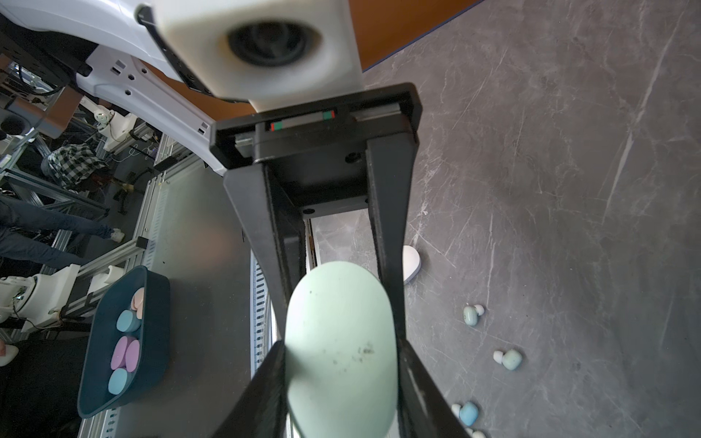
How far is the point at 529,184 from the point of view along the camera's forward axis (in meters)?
0.348

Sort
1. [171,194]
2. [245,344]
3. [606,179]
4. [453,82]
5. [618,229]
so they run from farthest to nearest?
[171,194] → [453,82] → [245,344] → [606,179] → [618,229]

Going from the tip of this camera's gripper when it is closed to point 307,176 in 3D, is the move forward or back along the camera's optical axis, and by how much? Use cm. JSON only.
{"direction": "forward", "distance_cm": 3.4}

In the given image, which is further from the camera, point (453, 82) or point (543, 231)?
point (453, 82)

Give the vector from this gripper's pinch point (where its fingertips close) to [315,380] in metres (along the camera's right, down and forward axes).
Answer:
(-0.008, 0.001, -0.013)

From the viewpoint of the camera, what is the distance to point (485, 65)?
0.464 m

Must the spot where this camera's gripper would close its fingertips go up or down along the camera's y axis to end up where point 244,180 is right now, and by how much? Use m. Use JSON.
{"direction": "up", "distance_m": 0.063}

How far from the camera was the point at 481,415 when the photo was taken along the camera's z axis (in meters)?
0.272

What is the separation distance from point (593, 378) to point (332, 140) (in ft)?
1.147

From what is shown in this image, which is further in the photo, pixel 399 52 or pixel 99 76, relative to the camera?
pixel 399 52

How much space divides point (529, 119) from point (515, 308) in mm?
275

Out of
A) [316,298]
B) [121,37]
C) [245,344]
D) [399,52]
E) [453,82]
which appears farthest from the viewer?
[399,52]

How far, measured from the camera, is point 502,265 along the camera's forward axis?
322 mm

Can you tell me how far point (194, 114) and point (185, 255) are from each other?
1.213 feet

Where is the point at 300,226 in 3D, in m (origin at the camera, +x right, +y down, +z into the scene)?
(-0.025, 0.008, 0.147)

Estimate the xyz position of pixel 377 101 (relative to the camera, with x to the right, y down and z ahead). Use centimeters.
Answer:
(1.6, -4.8, 11.4)

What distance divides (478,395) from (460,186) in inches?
10.19

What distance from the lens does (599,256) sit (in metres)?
0.285

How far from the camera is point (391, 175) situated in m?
0.103

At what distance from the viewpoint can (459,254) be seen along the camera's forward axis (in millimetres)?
349

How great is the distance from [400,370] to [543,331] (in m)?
0.296

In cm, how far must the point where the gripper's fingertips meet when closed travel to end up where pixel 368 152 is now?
7.6

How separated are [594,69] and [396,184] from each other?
494mm

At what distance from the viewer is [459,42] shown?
1.697ft

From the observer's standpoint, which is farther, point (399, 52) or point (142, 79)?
point (399, 52)

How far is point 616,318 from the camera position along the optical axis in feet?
0.853

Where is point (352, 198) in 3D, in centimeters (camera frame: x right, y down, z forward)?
(0.6, -0.8, 14.8)
